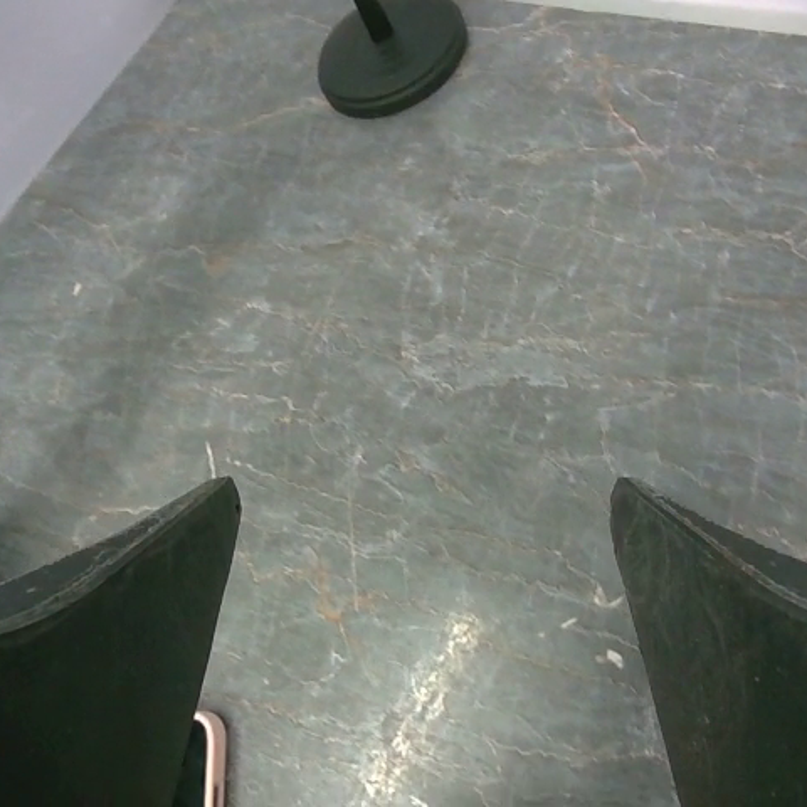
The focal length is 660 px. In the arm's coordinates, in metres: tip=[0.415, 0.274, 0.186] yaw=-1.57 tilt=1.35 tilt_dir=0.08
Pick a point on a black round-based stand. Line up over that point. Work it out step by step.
Black round-based stand: at (392, 51)
Where the gripper would land: (546, 616)
Error right in the picture ≈ -0.069 m
Error up in the picture ≈ 0.376 m
Picture right, in the arm's axes = (cos(yaw), sin(yaw)) = (cos(-1.57), sin(-1.57)) = (0.001, -1.000)
Picture up, in the arm's axes = (-sin(yaw), cos(yaw)) = (1.000, 0.001)
Move = error right × picture right + error up × picture up = -0.069 × (0.001, -1.000) + 0.376 × (1.000, 0.001) = (0.376, 0.069) m
New position = tip + move = (0.415, 0.274) + (0.376, 0.069) = (0.791, 0.343) m
Distance to move = √(0.376² + 0.069²) = 0.382 m
Lined up before the move (within 0.02 m)? 0.382 ≥ 0.02, so no
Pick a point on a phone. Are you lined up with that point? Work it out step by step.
Phone: at (202, 782)
Where the gripper would land: (546, 616)
Error right in the picture ≈ -0.163 m
Error up in the picture ≈ -0.067 m
Picture right, in the arm's axes = (cos(yaw), sin(yaw)) = (cos(-1.57), sin(-1.57)) = (0.001, -1.000)
Picture up, in the arm's axes = (-sin(yaw), cos(yaw)) = (1.000, 0.001)
Move = error right × picture right + error up × picture up = -0.163 × (0.001, -1.000) + (-0.067) × (1.000, 0.001) = (-0.067, 0.163) m
New position = tip + move = (0.415, 0.274) + (-0.067, 0.163) = (0.348, 0.437) m
Distance to move = √((-0.067)² + 0.163²) = 0.176 m
Lined up (within 0.02 m)? 0.176 ≥ 0.02, so no
